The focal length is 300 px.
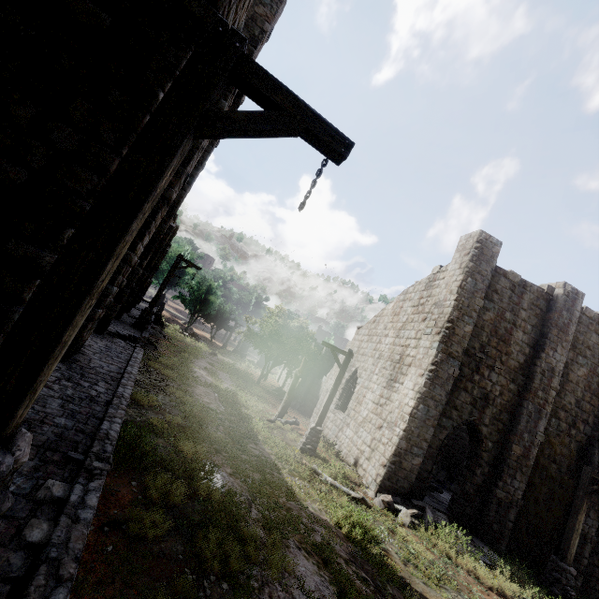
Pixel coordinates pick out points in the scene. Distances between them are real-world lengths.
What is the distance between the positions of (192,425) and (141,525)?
541 cm

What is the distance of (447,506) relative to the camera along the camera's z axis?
43.5 ft

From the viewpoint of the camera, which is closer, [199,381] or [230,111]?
[230,111]

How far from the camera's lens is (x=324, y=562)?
5938 millimetres

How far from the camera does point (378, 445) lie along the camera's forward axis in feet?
43.1

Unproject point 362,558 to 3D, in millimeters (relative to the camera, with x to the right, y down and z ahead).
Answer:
(1396, 5718, 6617)

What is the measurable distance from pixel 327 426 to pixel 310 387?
22.0ft

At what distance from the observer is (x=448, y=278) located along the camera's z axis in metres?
14.3

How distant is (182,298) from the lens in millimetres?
42594

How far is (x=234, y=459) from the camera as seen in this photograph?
873 cm

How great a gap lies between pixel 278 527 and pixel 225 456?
283cm

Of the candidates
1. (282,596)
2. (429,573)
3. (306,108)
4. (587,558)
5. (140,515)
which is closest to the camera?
(306,108)

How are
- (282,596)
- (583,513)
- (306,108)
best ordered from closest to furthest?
(306,108) < (282,596) < (583,513)

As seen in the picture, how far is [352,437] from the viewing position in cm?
1616

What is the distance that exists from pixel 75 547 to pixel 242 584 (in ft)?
9.28

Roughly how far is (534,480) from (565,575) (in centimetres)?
336

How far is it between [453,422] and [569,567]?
577 cm

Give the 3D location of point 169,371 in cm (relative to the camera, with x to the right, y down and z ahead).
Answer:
(-668, 369, 1543)

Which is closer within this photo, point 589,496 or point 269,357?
point 589,496

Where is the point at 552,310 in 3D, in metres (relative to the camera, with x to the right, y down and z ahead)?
(12.00, 0.51, 14.20)

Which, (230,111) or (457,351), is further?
(457,351)

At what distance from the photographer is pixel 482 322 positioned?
1375 cm

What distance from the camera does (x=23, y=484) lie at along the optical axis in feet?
11.2
